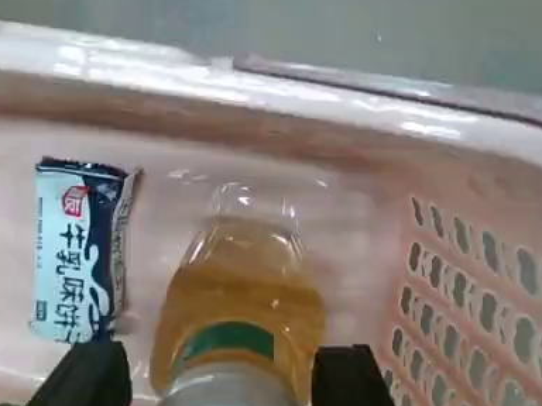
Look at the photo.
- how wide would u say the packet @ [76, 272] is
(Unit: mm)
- Best guess: 40 mm.
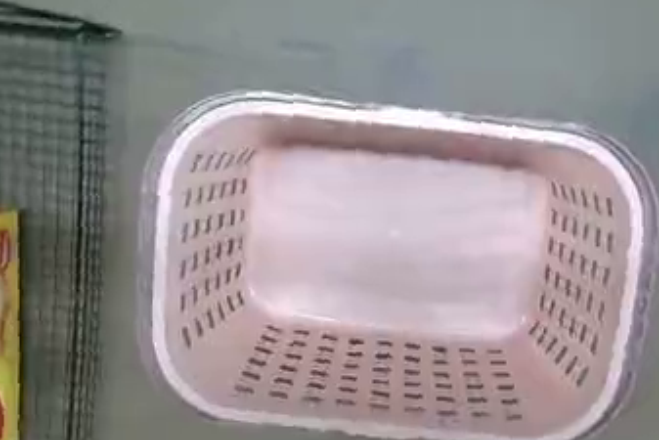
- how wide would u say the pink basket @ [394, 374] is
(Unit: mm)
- Best guess: 199 mm.
